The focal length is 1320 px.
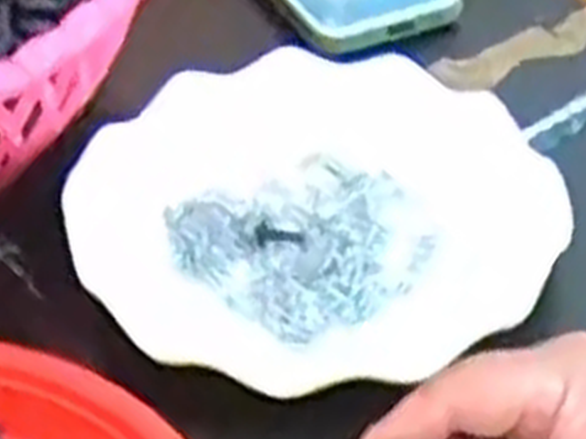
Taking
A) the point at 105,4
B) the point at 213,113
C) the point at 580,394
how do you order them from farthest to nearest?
the point at 213,113
the point at 105,4
the point at 580,394

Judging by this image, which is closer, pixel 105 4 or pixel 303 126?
pixel 105 4

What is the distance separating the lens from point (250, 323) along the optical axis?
0.487 meters

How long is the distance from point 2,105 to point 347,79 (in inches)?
6.58

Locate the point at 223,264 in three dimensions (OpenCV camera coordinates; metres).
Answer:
(-0.027, 0.018, 0.511)

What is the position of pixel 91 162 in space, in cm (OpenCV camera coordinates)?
(-7.9, -2.2, 52.7)

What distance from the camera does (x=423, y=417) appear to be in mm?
399

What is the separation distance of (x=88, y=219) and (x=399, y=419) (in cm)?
16.7

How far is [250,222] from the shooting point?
1.716 ft

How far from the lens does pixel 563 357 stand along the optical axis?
0.395m

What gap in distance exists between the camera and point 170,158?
21.37 inches

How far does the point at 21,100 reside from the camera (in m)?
0.471

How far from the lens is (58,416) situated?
1.462ft

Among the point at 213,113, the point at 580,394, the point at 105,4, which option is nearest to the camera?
the point at 580,394

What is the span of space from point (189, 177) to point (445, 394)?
0.181 meters

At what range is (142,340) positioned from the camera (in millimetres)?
469

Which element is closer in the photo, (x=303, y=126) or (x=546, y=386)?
(x=546, y=386)

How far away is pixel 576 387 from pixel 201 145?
0.719ft

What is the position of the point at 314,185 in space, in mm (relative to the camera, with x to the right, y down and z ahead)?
(9, -14, 550)

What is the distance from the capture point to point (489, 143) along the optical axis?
544 millimetres

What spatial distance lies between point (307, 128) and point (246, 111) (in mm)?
27

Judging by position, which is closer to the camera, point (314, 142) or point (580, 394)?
point (580, 394)
